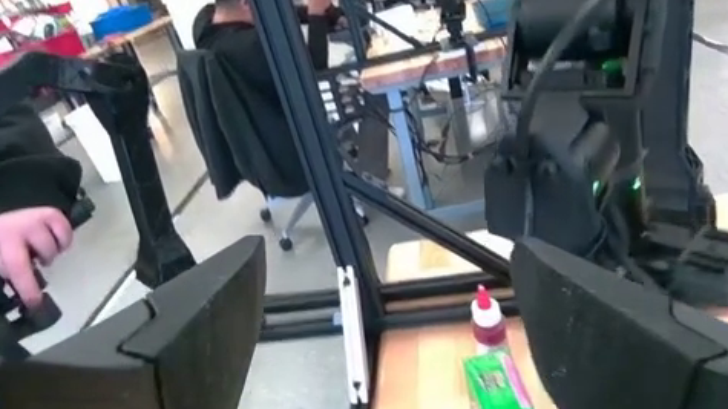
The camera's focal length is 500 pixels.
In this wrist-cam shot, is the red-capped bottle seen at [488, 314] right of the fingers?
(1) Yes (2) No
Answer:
(1)
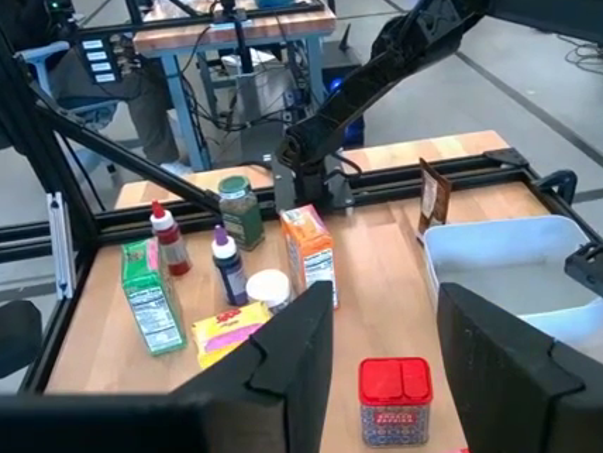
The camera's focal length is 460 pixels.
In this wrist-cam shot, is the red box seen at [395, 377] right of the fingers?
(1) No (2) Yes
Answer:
(2)
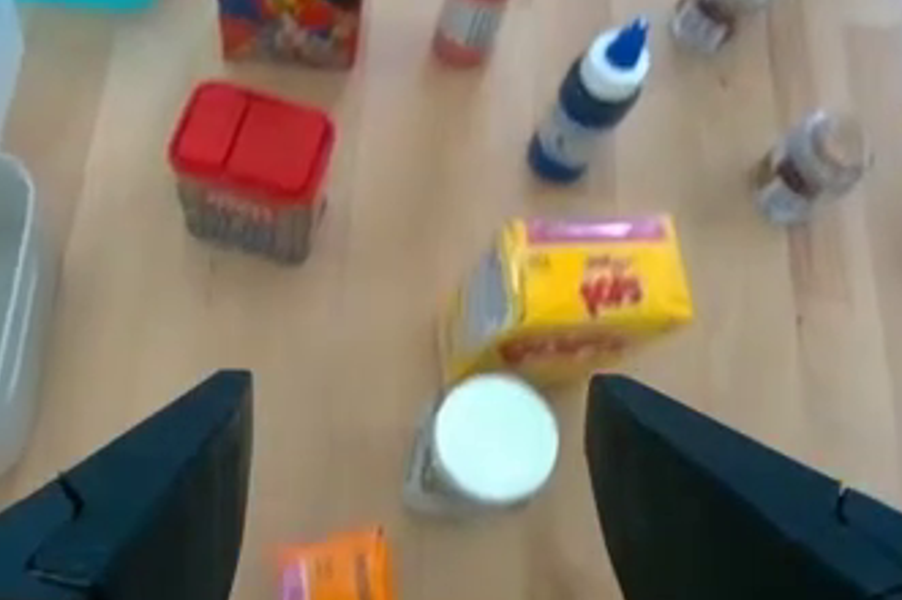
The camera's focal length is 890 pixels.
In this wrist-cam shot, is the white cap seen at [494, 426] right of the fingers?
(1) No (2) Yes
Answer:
(2)
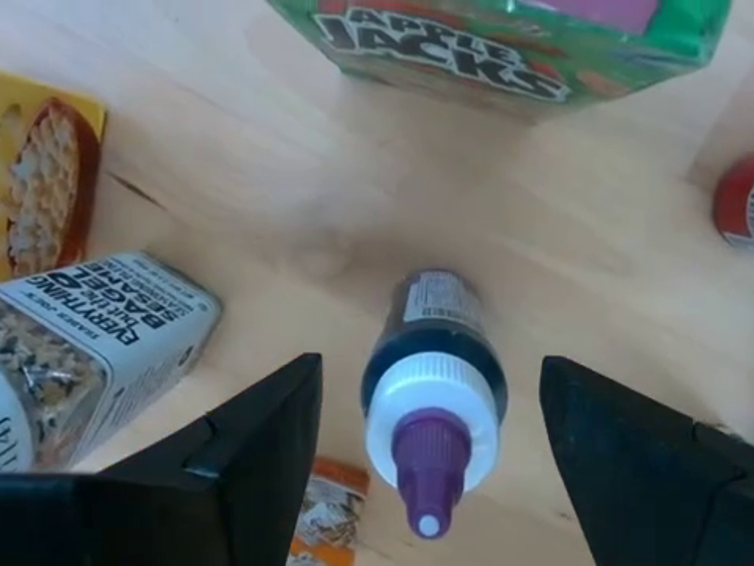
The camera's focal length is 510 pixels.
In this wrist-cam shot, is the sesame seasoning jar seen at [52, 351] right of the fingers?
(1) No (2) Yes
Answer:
(1)
